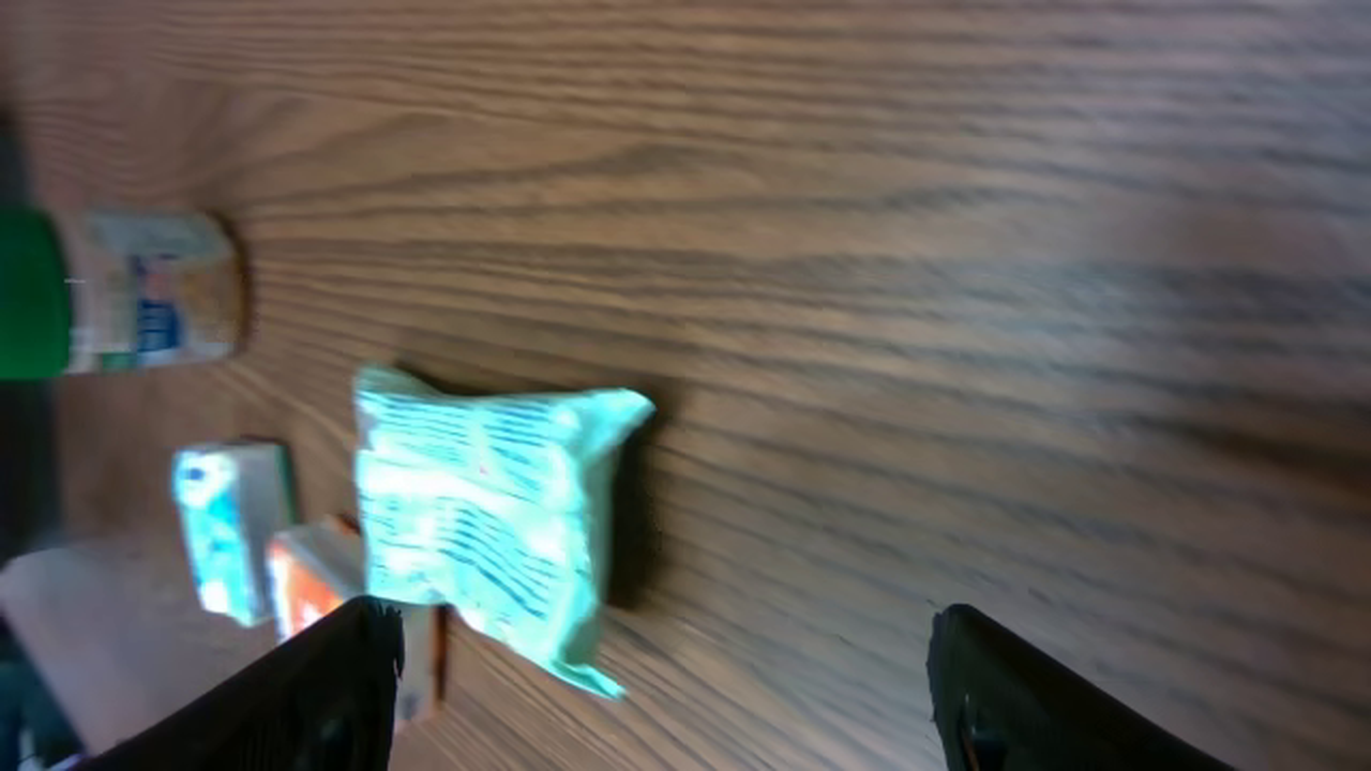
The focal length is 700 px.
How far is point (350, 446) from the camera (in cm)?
26.9
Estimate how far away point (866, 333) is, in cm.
14.3
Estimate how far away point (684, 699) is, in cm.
18.5
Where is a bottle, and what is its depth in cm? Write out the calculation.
Pixel: (121, 279)
Edge pixels: (123, 213), (123, 369)
Size in the image = 369 - 213 = 156 px
Real size: about 6.1 cm
Depth = focal length * real size / size in the image = 700 * 6.1 / 156 = 27.4 cm
